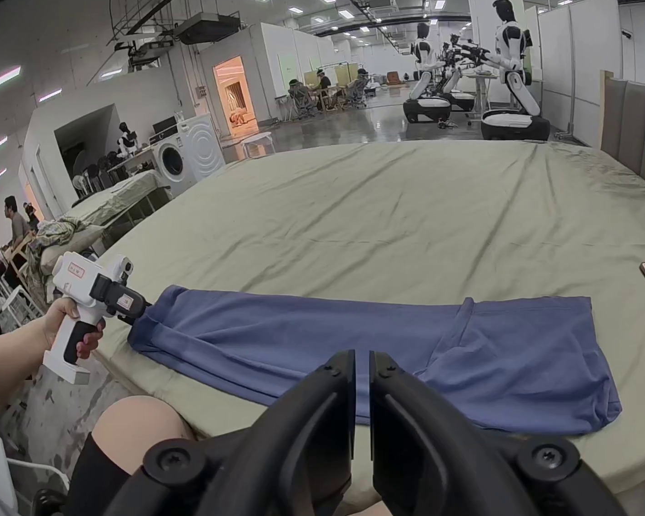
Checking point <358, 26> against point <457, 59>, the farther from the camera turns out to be point <358, 26>.
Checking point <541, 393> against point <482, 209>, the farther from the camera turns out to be point <482, 209>.
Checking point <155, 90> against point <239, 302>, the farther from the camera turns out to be point <155, 90>.
